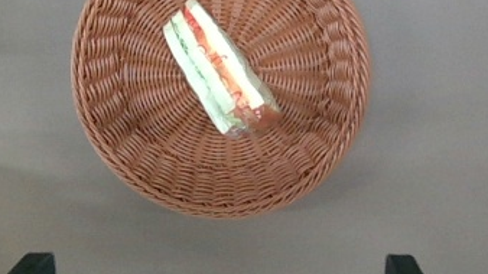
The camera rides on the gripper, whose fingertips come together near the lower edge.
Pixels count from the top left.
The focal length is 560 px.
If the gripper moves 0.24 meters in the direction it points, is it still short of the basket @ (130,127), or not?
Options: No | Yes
Yes
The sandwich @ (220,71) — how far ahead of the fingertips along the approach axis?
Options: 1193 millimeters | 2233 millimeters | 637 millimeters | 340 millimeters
340 millimeters
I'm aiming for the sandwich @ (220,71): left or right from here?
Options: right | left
left
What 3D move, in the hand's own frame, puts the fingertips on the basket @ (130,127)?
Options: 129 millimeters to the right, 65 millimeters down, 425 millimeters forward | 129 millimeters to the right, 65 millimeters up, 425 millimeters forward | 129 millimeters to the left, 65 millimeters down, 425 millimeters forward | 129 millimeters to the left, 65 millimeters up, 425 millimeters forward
129 millimeters to the left, 65 millimeters down, 425 millimeters forward
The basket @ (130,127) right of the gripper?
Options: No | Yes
No
